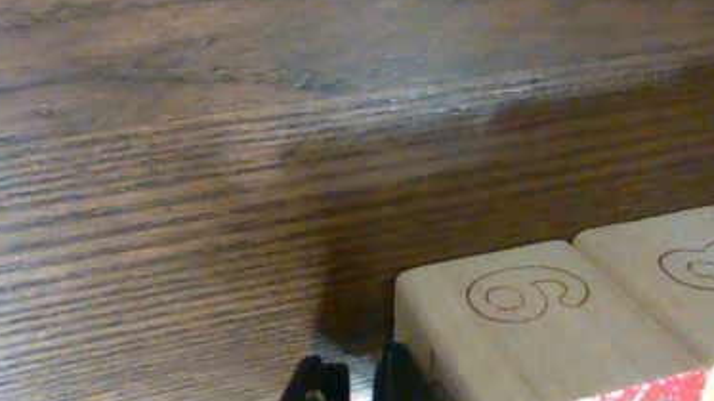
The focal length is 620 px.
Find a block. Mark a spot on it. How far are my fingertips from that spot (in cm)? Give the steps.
Where the fingertips would meet: at (331, 388), depth: about 9.5 cm
Block: at (567, 380), depth: about 7.3 cm
Ahead = object depth - fingertip depth = 7.3 - 9.5 = -2.2 cm
Right of the fingertips: about 2.8 cm
Down from the fingertips: about -0.9 cm
Straight-line distance = sqrt(ahead^2 + right^2 + down^2) = sqrt((-2.2)^2 + 2.8^2 + (-0.9)^2) = 3.7 cm
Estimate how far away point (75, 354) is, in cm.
8.6
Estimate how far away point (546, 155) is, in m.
0.093
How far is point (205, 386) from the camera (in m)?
0.095
